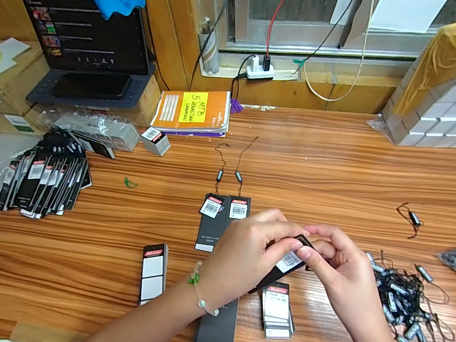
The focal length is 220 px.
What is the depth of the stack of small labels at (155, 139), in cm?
53.6
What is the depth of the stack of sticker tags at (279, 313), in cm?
34.9
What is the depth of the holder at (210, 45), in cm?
55.7
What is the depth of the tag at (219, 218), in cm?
48.3
